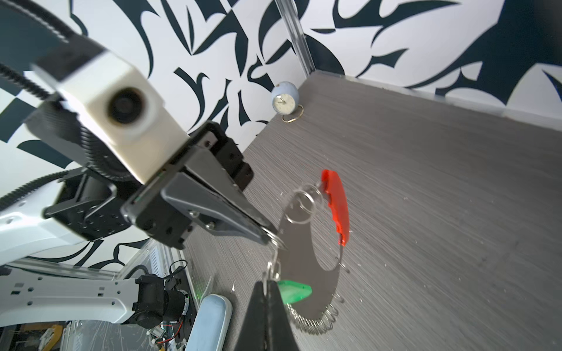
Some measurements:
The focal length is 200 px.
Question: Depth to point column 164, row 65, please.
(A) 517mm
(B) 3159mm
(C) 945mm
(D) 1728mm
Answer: A

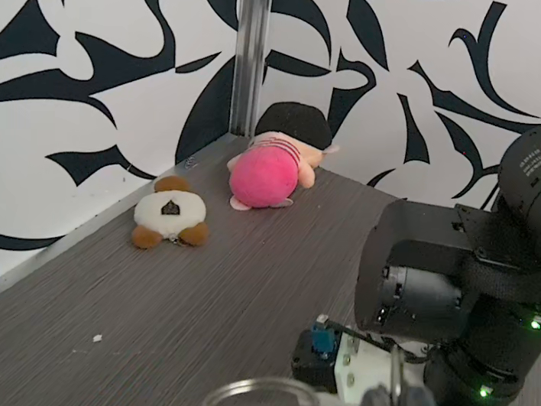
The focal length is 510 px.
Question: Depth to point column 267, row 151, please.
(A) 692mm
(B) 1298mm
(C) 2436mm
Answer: A

